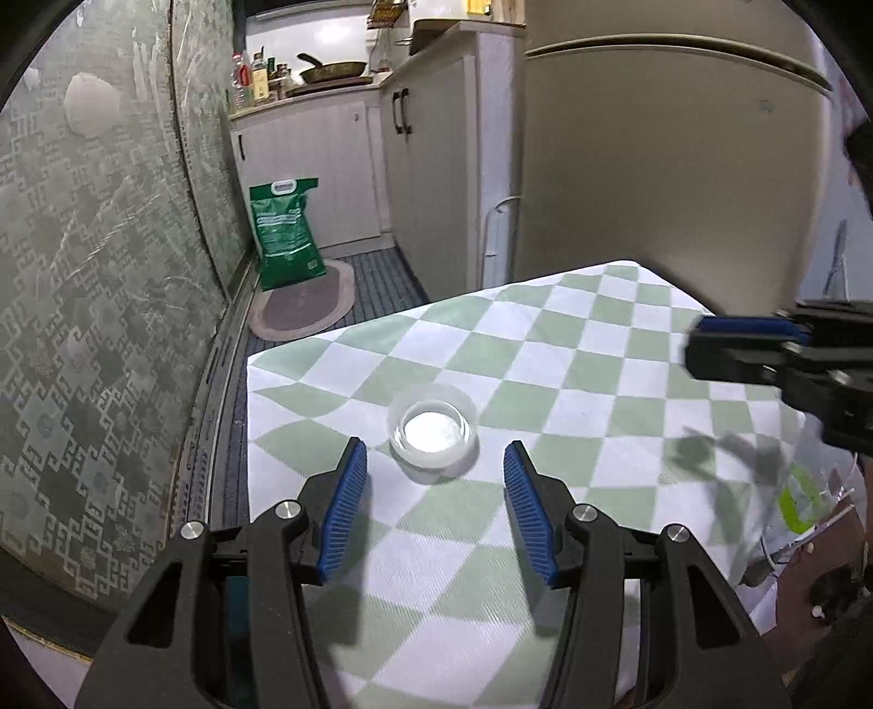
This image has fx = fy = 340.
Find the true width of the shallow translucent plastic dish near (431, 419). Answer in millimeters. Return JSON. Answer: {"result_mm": 41}
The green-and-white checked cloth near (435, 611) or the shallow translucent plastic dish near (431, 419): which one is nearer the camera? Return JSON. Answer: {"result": "green-and-white checked cloth"}
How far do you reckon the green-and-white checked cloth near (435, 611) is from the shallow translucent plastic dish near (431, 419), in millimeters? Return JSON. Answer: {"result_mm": 87}
